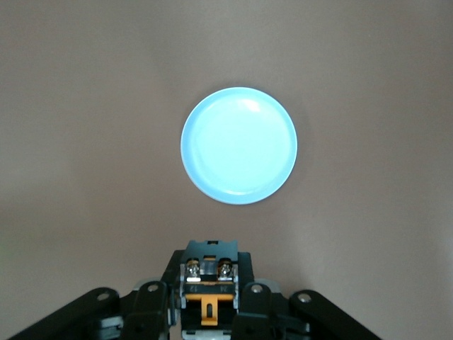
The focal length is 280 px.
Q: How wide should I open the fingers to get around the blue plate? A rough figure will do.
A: 19 cm
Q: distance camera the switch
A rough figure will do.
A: 14 cm
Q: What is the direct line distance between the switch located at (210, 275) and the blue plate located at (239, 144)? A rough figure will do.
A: 33 cm
